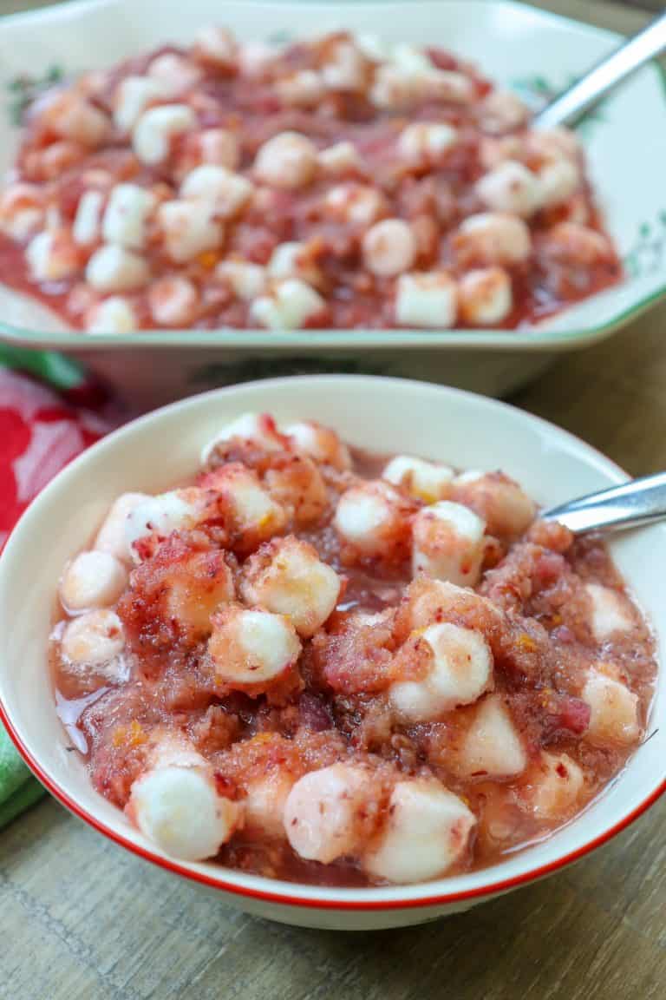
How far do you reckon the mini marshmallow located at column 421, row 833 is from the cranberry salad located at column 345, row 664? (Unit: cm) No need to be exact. 3
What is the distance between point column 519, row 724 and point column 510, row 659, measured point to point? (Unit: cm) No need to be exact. 1
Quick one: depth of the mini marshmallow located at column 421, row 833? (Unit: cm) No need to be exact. 22
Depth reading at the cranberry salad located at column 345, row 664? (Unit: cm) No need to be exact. 24
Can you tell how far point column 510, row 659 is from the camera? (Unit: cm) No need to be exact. 24
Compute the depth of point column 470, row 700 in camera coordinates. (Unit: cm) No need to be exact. 23
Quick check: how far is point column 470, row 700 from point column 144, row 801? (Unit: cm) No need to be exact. 5
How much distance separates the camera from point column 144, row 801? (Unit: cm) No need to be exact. 22
